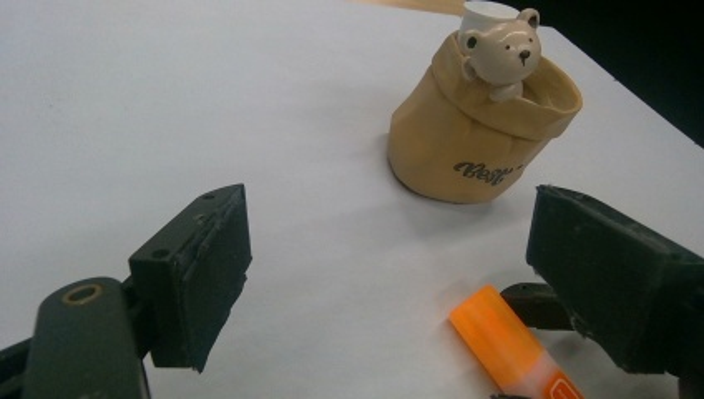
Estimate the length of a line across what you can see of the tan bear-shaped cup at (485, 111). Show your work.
Physical size ≈ 9.6 cm
Edges: (429, 197), (536, 35)
Size in pixels = √((536 - 429)² + (197 - 35)²) = 194 px
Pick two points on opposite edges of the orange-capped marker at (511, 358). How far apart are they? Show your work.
Physical size ≈ 2.5 cm
Edges: (491, 375), (535, 339)
Size in pixels = √((535 - 491)² + (375 - 339)²) = 57 px
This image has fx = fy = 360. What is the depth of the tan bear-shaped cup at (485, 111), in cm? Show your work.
Depth = focal length · physical size / size in pixels = 360 · 9.6 / 194 = 17.8 cm
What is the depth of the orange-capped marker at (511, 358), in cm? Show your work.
Depth = focal length · physical size / size in pixels = 360 · 2.5 / 57 = 15.8 cm
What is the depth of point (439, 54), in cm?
18.8
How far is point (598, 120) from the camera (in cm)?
37.9
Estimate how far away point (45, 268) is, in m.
0.13
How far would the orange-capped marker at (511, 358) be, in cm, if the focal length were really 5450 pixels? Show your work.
Depth = focal length · physical size / size in pixels = 5450 · 2.5 / 57 = 239.0 cm
